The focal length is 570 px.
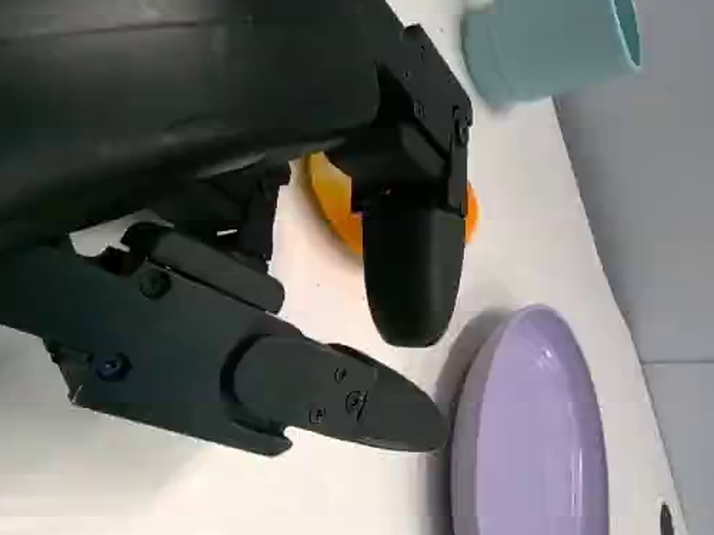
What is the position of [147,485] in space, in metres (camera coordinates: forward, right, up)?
(0.159, -0.058, -0.061)

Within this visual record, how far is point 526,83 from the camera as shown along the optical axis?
1.107 feet

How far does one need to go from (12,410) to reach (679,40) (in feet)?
1.65

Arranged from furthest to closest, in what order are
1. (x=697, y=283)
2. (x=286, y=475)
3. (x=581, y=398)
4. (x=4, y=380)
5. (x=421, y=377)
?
(x=697, y=283) → (x=581, y=398) → (x=421, y=377) → (x=286, y=475) → (x=4, y=380)

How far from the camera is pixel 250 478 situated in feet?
0.60

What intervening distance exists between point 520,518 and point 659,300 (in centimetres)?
32.3

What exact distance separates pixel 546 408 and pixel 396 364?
5.90 inches

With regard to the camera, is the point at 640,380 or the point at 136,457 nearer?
the point at 136,457

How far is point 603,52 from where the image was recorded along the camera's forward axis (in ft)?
0.97

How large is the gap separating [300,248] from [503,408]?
163 millimetres

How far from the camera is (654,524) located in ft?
1.72

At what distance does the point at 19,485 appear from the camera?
0.14 metres

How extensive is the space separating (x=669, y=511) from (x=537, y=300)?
36.2cm

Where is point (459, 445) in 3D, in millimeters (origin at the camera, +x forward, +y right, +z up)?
(252, 46, -81)

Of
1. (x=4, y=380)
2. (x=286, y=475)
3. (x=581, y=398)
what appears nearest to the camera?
(x=4, y=380)

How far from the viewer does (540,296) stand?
1.284 feet

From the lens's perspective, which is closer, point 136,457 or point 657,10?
point 136,457

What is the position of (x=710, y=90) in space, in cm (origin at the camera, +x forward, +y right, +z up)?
(44.0, 28.8, 14.5)

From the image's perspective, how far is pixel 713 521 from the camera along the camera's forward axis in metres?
0.60

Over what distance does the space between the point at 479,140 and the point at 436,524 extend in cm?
22.4

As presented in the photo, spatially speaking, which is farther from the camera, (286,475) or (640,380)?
(640,380)

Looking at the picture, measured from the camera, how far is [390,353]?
0.822 feet

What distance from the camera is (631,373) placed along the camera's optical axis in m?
0.54
